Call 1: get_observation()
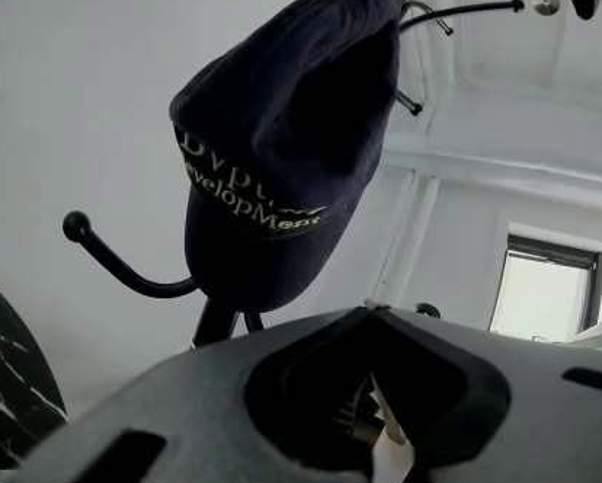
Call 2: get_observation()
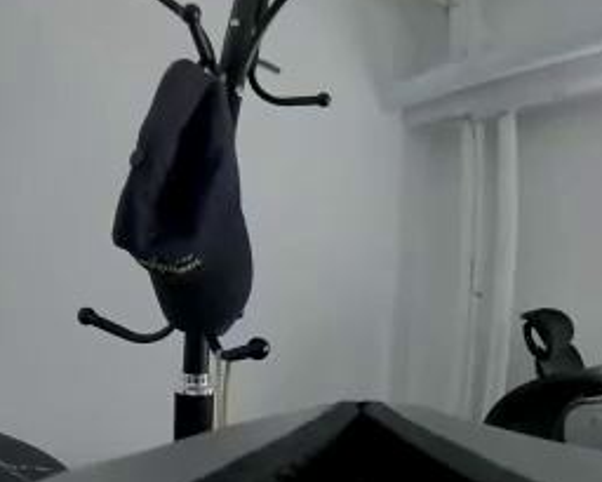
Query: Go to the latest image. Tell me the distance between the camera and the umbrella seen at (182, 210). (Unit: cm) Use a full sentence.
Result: In camera coordinates, the umbrella seen at (182, 210) has a depth of 31.7 cm.
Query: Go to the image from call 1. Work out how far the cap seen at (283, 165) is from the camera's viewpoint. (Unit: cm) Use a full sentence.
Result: The range from the camera to the cap seen at (283, 165) is 7.2 cm.
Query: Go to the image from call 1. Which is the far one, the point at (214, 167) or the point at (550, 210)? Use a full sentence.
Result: Checking the point at (214, 167) against the point at (550, 210), the farther from the camera turns out to be the point at (550, 210).
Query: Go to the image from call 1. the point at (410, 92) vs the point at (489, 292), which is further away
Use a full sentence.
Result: Between the point at (410, 92) and the point at (489, 292), the object deeper in the scene is the point at (410, 92).
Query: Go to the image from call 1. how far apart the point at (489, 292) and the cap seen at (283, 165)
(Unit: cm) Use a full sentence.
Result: The vector from the point at (489, 292) to the cap seen at (283, 165) has a length of 171.8 cm.
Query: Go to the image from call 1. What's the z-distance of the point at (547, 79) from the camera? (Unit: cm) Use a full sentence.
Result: The z-distance from the camera to the point at (547, 79) is 82.8 cm.
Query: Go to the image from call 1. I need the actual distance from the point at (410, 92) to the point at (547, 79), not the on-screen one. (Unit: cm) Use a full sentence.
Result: Measured point to point, the point at (410, 92) and the point at (547, 79) are 145.4 cm apart.
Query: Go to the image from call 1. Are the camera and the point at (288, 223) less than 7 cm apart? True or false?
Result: False
